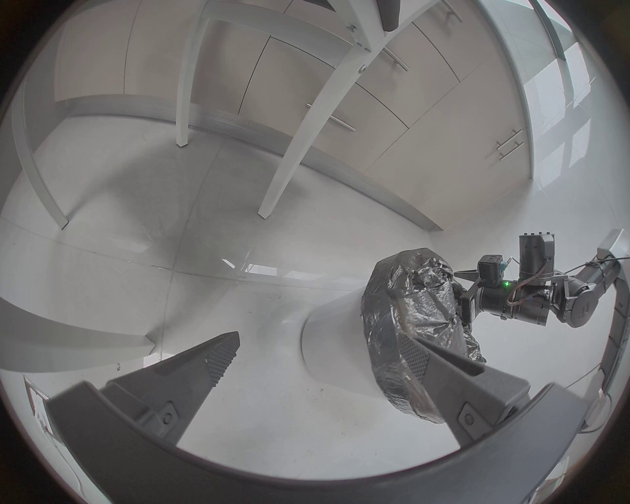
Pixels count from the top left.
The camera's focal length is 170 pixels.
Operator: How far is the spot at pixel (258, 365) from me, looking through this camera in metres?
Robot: 0.271 metres
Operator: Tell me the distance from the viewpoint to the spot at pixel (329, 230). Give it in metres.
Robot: 0.519 metres
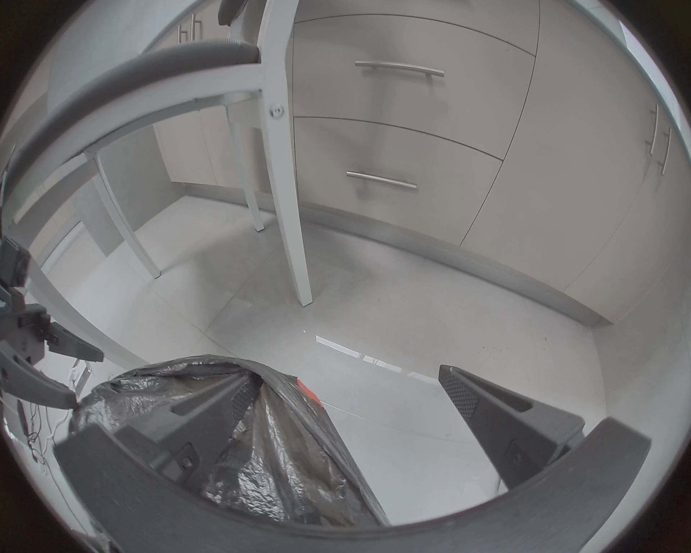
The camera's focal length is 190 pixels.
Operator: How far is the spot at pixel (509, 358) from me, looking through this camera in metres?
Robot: 0.340 metres
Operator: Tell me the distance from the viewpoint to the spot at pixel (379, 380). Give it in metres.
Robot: 0.314 metres
